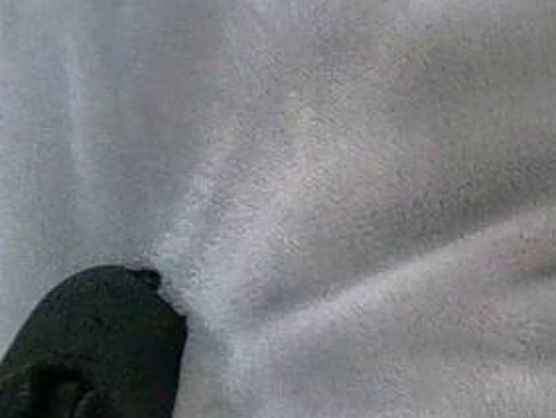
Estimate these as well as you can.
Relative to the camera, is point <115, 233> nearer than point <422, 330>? no
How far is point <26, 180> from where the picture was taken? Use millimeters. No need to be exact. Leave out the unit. 118
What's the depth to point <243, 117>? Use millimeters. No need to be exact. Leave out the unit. 84
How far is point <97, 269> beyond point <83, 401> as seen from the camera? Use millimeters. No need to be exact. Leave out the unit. 20
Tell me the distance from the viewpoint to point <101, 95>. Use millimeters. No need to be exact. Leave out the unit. 102
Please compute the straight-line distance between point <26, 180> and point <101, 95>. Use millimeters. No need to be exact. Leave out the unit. 23
